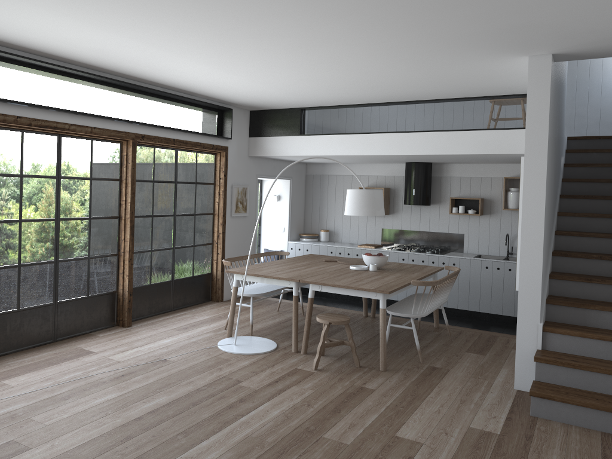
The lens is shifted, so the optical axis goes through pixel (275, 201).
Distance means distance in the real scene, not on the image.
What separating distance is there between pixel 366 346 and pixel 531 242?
6.76 ft

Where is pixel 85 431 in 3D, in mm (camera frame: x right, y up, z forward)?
(-1259, -1531, 3505)

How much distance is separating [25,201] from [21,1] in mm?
2202

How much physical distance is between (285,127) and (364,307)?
9.19 feet

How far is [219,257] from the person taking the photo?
7.62 m

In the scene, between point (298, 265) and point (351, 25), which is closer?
point (351, 25)

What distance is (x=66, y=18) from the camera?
3844mm

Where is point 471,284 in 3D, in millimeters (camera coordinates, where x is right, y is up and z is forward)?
(2855, -1205, 7671)

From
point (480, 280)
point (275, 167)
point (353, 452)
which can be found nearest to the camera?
point (353, 452)

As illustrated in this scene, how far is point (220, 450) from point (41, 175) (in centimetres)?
331

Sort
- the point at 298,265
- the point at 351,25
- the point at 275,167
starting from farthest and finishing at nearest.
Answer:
1. the point at 275,167
2. the point at 298,265
3. the point at 351,25

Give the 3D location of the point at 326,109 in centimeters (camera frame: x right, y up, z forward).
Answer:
(71, 130, 750)

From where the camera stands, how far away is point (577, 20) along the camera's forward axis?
11.7 feet

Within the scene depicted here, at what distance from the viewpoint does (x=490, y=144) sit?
629cm

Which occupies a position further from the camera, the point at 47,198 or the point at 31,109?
the point at 47,198

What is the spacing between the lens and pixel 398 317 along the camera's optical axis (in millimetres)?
7020

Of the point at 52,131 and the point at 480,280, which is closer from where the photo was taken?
the point at 52,131

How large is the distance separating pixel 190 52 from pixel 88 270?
2670mm

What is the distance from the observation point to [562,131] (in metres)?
6.15

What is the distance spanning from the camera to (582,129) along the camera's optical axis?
24.4 feet

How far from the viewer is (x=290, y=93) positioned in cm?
655

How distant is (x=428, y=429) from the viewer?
3.70 m

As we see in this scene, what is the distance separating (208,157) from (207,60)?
265 centimetres
